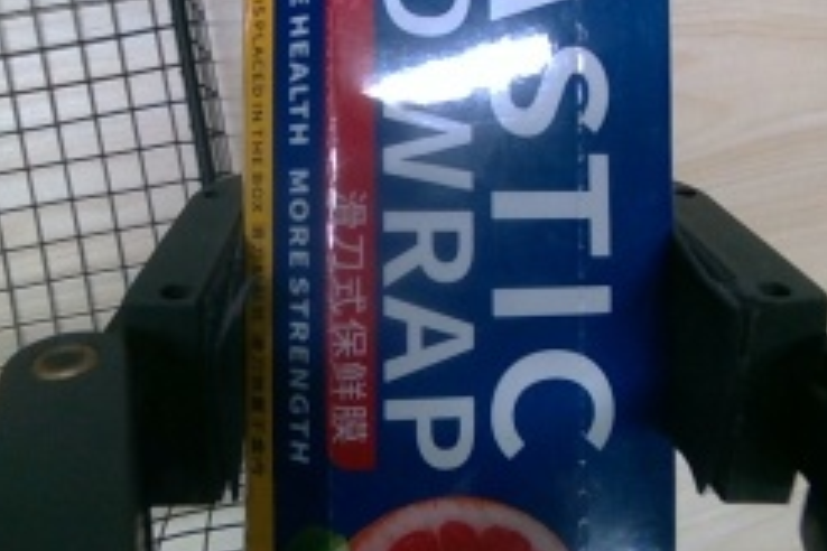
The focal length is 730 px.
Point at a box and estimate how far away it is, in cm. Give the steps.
Position in the image: (458, 18)
Edge pixels: (247, 179), (670, 179)
Span in the image = 670 - 247 = 423 px
Physical span: about 4.8 cm
Depth = focal length * physical span / span in the image = 730 * 4.8 / 423 = 8.3 cm
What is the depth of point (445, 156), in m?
0.08
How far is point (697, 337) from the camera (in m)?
0.08
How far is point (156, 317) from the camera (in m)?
0.07
